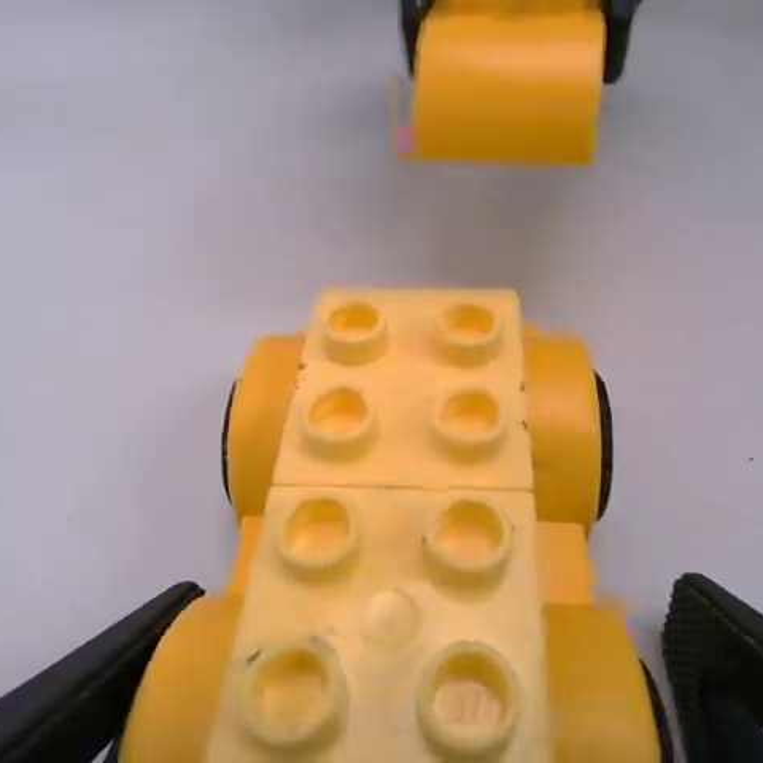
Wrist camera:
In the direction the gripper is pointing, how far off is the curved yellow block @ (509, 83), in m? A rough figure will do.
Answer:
0.05 m
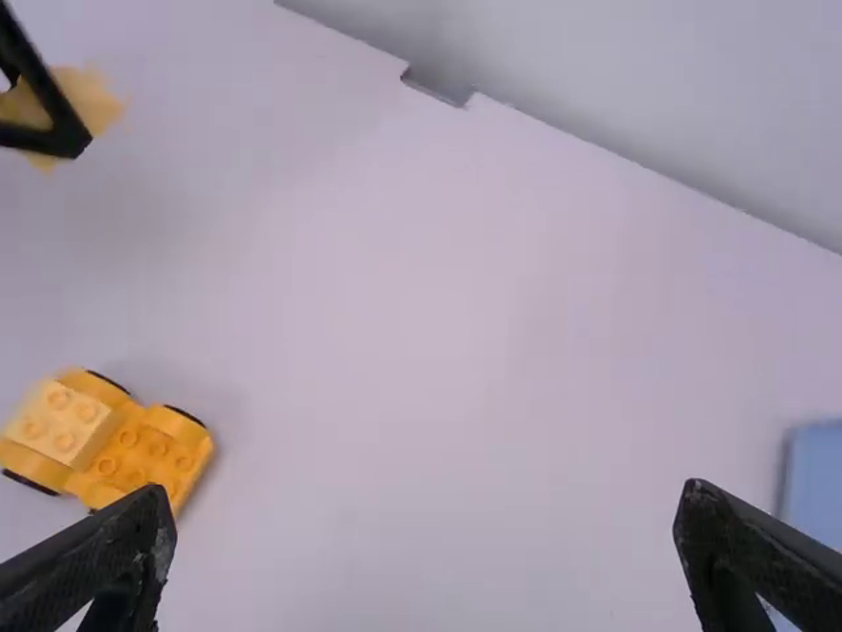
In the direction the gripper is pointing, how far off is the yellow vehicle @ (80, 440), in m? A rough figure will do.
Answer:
0.12 m
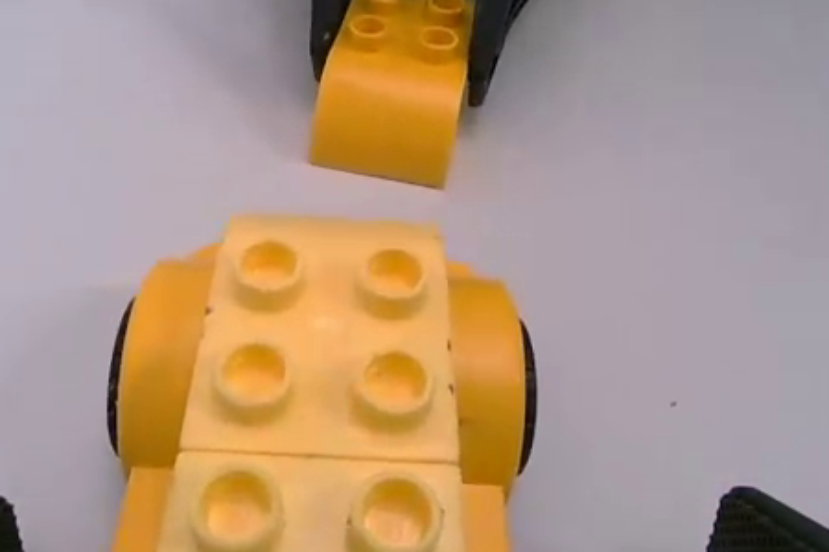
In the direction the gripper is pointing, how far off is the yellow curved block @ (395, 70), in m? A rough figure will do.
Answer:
0.10 m
